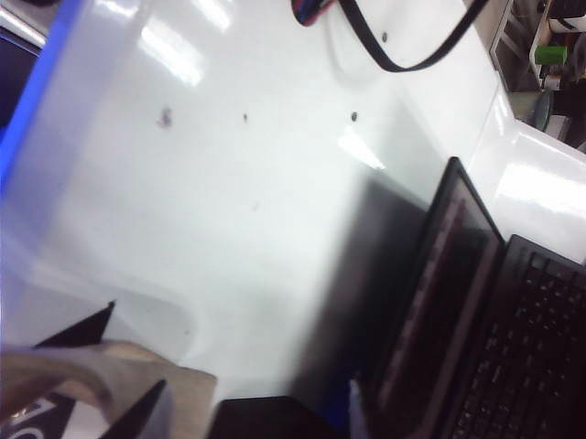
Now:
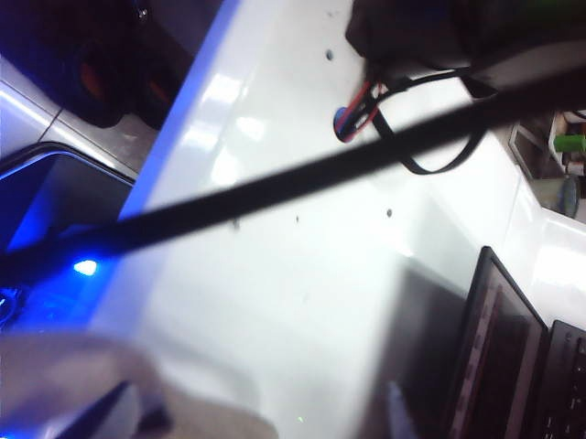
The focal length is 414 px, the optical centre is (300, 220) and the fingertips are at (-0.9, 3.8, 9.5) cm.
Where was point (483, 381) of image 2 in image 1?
[436, 293]
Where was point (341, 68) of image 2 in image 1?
out of view
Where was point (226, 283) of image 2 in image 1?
[157, 188]
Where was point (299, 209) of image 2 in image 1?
[248, 106]
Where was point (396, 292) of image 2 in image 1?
[355, 202]
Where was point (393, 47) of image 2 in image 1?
out of view
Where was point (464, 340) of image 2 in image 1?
[421, 253]
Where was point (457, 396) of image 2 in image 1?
[408, 307]
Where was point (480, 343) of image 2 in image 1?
[436, 256]
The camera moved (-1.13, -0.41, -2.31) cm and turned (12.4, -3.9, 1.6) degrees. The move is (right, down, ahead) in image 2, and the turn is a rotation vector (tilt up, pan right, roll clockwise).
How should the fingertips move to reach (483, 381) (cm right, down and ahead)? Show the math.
Match in image 1: (436, 293)
Lens distortion: small
Without the rotation = (436, 293) rotated by (-12.4, 3.9, -1.6) degrees = (482, 389)
Parallax in y = 389 - 381 = 8 px, too small to triangulate
Depth ~ 29.4 cm
Right of the camera = (x - centre x) * depth / focal length = (483 - 300) * 29.4 / 414 = 13.0 cm
Down from the camera = (y - centre y) * depth / focal length = (381 - 220) * 29.4 / 414 = 11.4 cm
Offset = (right, down, depth) - fingertips = (13.0, 11.4, 29.4) - (-0.9, 3.8, 9.5) = (13.9, 7.6, 19.9) cm
Would the fingertips close on that exact spot? no
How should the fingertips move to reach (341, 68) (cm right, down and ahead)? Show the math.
Match in image 1: out of view, so can't triangulate
Depth ~ 23.0 cm
Right of the camera = (x - centre x) * depth / focal length = (341 - 300) * 23.0 / 414 = 2.3 cm
Down from the camera = (y - centre y) * depth / focal length = (68 - 220) * 23.0 / 414 = -8.4 cm
Offset = (right, down, depth) - fingertips = (2.3, -8.4, 23.0) - (-0.9, 3.8, 9.5) = (3.2, -12.2, 13.5) cm
Would the fingertips close on that exact spot? no
